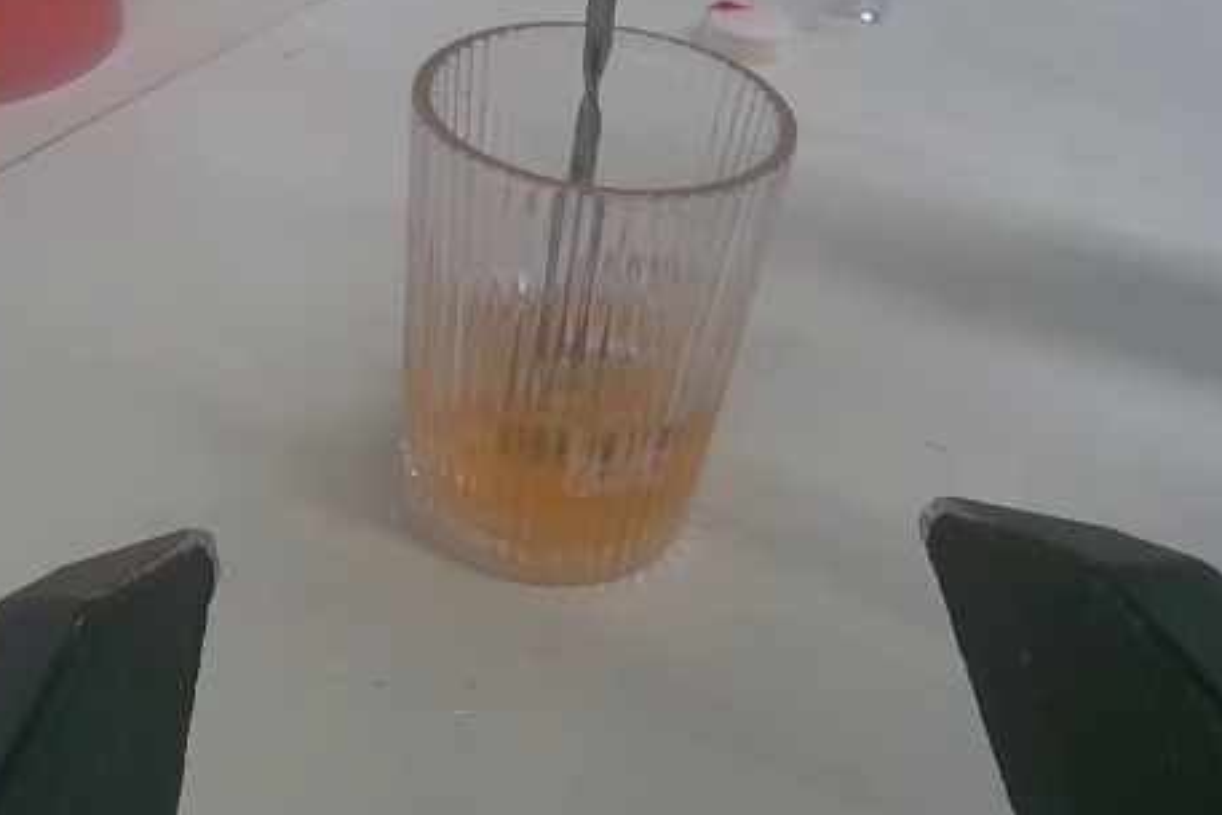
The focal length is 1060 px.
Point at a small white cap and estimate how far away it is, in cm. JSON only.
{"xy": [742, 28], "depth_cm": 42.4}
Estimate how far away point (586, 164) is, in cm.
21.1
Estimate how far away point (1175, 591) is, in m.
0.07
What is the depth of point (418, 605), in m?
0.21
